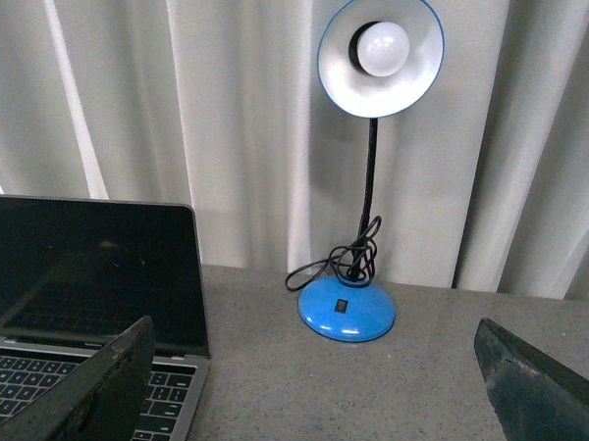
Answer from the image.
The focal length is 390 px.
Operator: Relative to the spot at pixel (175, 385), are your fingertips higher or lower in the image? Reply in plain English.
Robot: The fingertips are higher in the image.
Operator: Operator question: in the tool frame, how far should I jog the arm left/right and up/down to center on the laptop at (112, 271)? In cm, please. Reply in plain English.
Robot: Aligning the claw with the laptop at (112, 271) in gripper coordinates takes 18.5 cm to the left and 17.1 cm down.
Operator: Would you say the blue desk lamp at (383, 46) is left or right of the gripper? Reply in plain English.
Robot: Relative to my fingers, the blue desk lamp at (383, 46) is on my right.
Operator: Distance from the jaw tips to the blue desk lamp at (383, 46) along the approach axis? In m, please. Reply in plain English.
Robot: In the gripper's forward direction, the gap from the tips to the blue desk lamp at (383, 46) measures 0.330 m.
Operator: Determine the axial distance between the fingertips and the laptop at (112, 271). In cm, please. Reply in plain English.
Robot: Along the tool axis, the laptop at (112, 271) sits beyond the tool tip by 27.0 cm.
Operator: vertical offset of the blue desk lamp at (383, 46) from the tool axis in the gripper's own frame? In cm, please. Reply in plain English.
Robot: In the gripper's own frame, the vertical correction needed to align with the blue desk lamp at (383, 46) is 4.5 cm up.
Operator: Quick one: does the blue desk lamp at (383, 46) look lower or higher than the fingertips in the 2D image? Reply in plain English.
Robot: The blue desk lamp at (383, 46) is higher in the 2D image.
